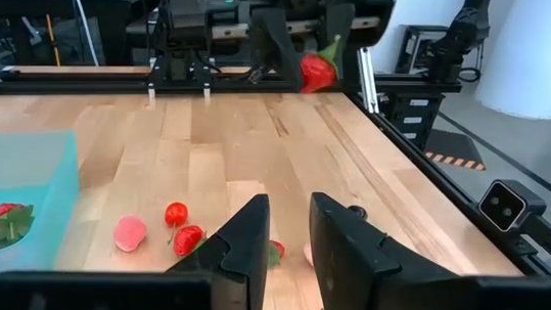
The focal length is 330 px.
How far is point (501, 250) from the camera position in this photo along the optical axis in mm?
368

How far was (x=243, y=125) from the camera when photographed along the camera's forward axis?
1.855 feet

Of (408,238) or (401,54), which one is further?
(401,54)

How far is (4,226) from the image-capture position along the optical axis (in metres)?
0.29

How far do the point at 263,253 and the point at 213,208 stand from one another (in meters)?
0.31

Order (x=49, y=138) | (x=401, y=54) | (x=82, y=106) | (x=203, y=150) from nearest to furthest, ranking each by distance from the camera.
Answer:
(x=49, y=138), (x=203, y=150), (x=82, y=106), (x=401, y=54)

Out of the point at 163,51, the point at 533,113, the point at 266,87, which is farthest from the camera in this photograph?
the point at 533,113

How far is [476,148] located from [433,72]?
191.4 centimetres

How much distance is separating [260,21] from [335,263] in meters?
0.27

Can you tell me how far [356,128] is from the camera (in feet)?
1.94

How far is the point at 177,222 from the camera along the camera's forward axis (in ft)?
1.12

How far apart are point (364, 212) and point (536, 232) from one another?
0.560 feet

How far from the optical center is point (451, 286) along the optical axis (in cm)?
4.0

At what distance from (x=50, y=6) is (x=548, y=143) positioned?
3156mm

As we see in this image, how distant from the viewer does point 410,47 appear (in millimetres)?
3339

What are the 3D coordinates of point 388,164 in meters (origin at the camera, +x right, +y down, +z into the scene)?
(0.167, 0.013, 0.497)

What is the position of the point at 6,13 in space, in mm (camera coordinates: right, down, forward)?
(-729, -383, 851)

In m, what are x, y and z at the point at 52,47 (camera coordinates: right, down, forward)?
(-1.487, -0.716, 2.114)

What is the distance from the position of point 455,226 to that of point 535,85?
3211mm

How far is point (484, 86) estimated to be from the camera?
317.8 cm

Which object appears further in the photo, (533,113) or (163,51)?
(533,113)

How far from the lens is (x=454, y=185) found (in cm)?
45.7
